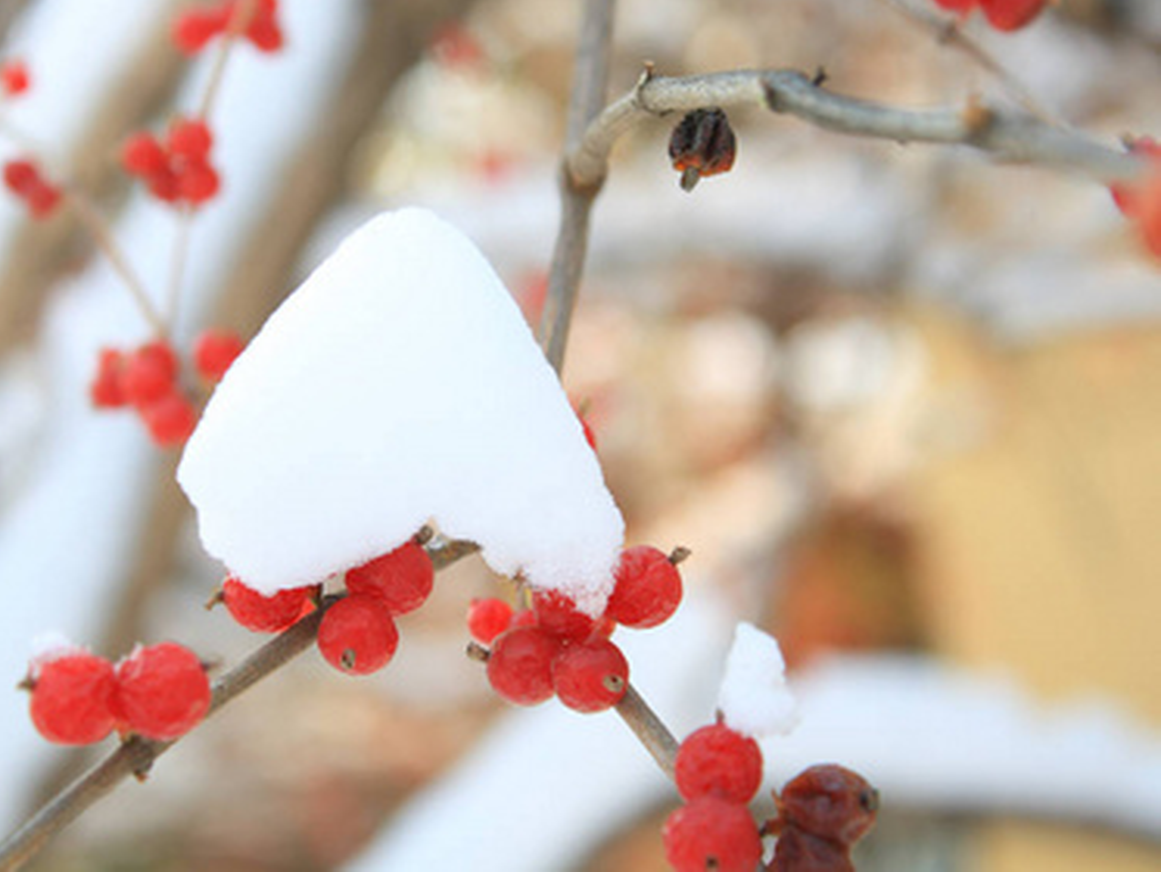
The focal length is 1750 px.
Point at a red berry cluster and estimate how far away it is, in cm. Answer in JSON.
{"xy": [574, 636], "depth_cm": 15.7}
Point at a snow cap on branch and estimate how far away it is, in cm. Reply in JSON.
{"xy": [399, 428], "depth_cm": 14.7}
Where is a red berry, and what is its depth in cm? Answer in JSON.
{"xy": [829, 805], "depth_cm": 14.0}
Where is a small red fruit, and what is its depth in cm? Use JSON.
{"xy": [163, 689], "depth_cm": 14.9}
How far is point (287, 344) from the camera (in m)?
0.15
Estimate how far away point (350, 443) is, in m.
0.15
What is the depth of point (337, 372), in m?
0.15
